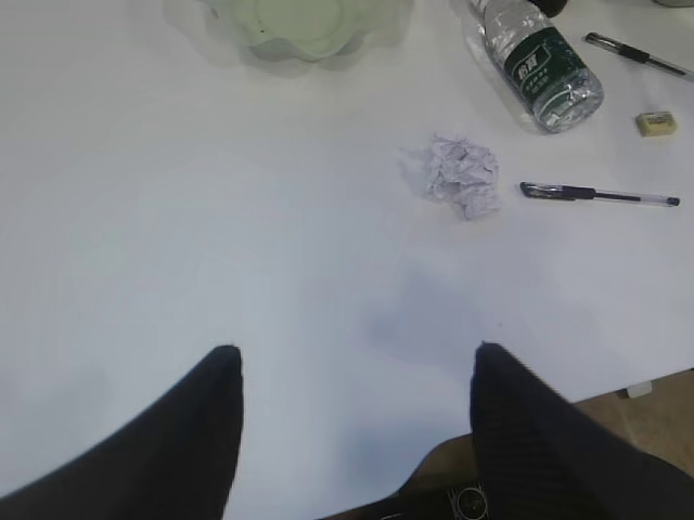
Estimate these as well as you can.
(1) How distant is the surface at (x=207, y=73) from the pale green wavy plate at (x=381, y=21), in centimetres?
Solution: Around 18.6 centimetres.
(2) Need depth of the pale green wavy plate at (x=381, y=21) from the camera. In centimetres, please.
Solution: Around 55.5 centimetres.
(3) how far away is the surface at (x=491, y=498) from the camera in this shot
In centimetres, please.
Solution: Around 10.5 centimetres.
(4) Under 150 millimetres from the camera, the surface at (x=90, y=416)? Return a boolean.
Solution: False
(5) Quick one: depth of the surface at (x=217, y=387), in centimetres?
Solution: Around 10.0 centimetres.
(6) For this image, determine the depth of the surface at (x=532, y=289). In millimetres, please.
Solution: Around 454 millimetres.
